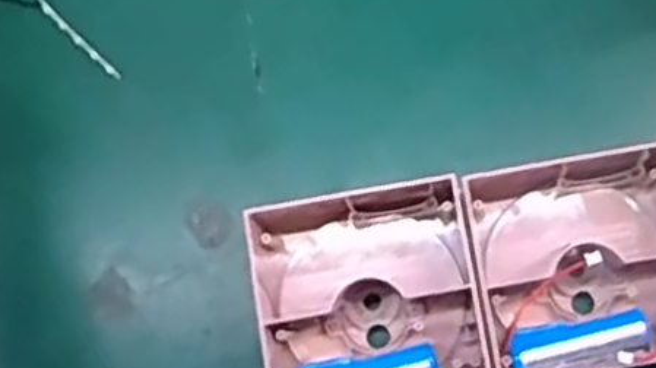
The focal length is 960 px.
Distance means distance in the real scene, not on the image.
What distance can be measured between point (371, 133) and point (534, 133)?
0.283ft

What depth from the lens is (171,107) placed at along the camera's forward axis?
0.52 m

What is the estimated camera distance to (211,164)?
513 millimetres

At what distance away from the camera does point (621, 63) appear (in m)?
0.49

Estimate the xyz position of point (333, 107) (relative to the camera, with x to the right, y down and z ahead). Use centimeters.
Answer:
(0.4, -4.0, 51.2)

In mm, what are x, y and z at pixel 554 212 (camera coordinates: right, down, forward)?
(114, 14, 474)

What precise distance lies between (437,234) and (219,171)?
0.388 feet

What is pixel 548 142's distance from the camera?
0.50 metres

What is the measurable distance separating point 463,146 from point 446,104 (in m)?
0.02

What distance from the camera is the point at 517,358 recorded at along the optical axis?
445 millimetres

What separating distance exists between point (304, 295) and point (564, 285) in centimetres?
12.9

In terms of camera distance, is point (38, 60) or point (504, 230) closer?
point (504, 230)

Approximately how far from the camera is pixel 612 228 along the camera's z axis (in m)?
0.47

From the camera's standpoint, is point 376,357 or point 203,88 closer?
point 376,357

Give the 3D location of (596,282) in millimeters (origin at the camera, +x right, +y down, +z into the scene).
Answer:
(132, 49, 461)

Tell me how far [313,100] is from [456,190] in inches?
4.17

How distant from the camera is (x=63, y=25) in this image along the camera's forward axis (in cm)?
53.1

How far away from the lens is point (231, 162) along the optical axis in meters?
0.51

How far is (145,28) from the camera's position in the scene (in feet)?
1.73

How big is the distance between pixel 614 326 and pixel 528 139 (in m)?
0.11
